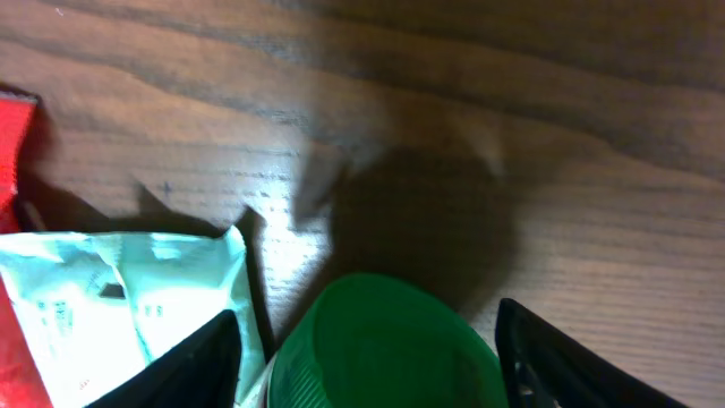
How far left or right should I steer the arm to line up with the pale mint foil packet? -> Maybe 8 centimeters left.
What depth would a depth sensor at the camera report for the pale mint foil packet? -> 11 centimeters or so.
